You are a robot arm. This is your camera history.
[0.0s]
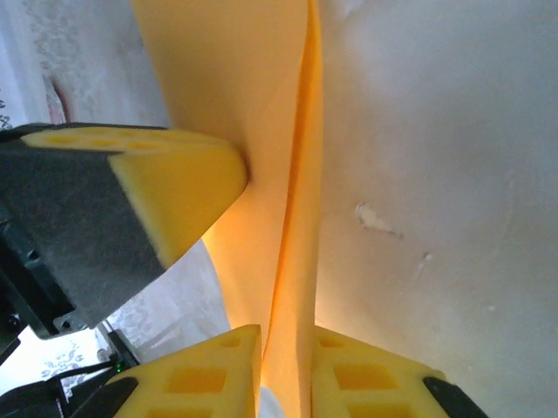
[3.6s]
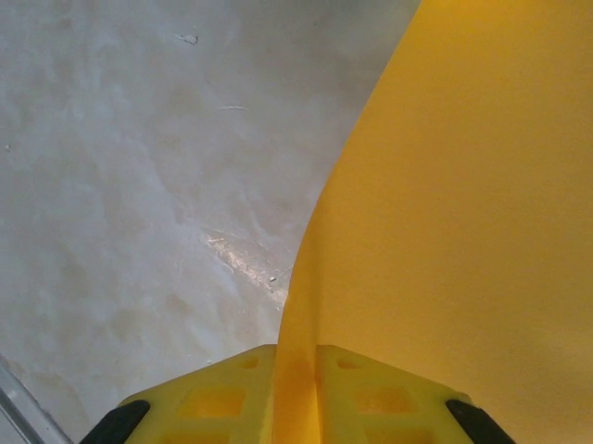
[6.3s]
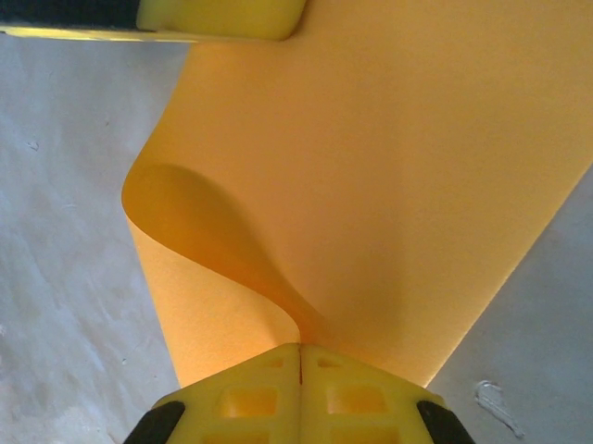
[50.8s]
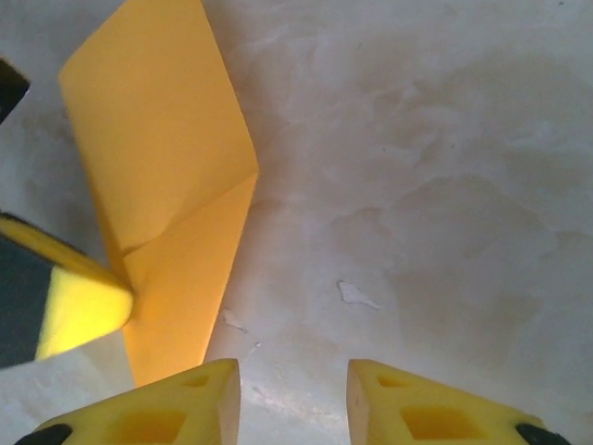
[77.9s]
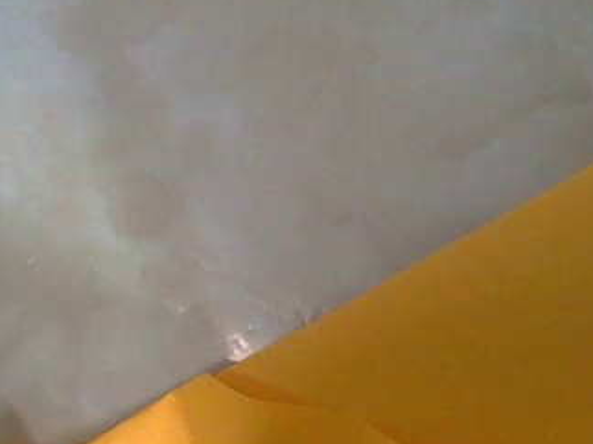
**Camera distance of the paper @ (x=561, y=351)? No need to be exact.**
Approximately 72 millimeters.

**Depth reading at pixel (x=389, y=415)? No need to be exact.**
Approximately 80 millimeters.

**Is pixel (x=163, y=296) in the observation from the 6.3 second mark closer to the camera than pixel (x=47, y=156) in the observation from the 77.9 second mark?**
Nope.

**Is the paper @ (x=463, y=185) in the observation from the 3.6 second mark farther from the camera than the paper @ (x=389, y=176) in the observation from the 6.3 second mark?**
Yep.

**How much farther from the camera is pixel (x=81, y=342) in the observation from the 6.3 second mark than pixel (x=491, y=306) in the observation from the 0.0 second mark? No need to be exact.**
85 millimeters.

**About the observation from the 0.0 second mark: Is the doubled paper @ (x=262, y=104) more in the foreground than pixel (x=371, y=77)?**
Nope.

